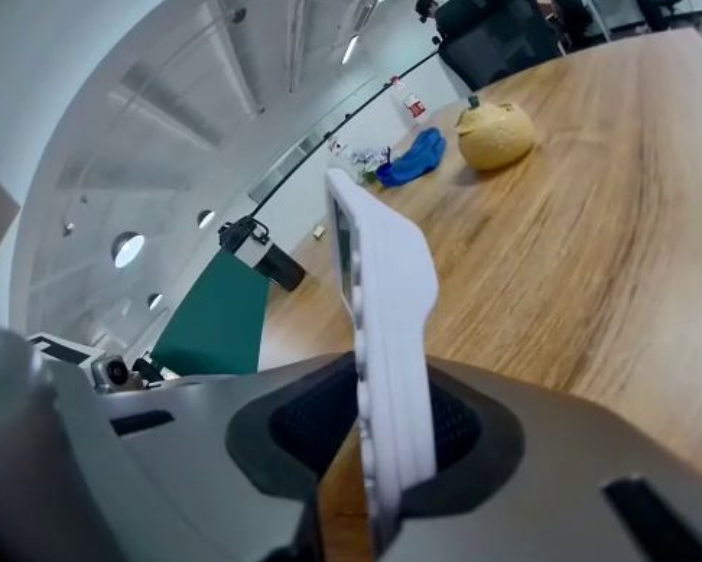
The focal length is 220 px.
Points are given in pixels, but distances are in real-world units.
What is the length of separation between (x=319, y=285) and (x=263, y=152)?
5.745 meters

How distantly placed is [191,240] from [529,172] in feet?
22.135

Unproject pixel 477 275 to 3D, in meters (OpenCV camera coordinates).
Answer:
(0.102, -0.002, 0.160)

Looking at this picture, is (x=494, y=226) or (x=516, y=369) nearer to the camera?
(x=516, y=369)

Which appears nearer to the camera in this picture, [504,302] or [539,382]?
[539,382]

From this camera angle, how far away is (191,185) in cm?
458.4

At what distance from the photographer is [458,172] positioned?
0.277 m

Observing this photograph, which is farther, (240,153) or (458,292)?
(240,153)

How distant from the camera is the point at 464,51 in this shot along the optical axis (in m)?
0.568

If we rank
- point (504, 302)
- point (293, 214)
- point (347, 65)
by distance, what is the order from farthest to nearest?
1. point (347, 65)
2. point (293, 214)
3. point (504, 302)

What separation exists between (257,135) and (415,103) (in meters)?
5.420

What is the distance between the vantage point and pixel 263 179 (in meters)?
4.995

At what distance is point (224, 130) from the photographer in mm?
4158

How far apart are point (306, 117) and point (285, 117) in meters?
0.549

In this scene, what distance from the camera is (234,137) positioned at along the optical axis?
4.377 meters

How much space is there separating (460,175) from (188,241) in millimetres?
6698

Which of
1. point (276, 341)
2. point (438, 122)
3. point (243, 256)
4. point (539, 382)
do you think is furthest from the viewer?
point (438, 122)

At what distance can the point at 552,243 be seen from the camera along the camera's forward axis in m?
0.118

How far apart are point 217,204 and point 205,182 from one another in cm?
61.9

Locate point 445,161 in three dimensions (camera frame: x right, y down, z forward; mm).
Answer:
(170, -216, 335)

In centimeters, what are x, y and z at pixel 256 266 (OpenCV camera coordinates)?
(-21.0, -2.8, 47.1)

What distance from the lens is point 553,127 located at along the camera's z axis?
0.524 ft

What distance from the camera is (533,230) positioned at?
136 millimetres
